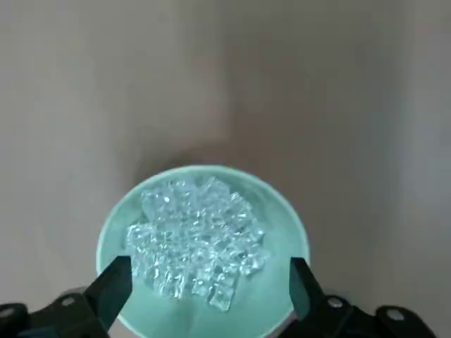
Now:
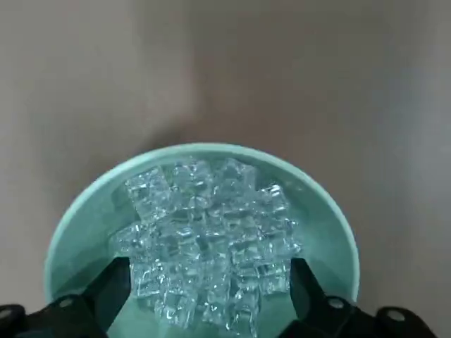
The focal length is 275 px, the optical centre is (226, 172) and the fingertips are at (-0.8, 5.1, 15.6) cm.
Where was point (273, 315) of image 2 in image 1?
[249, 292]
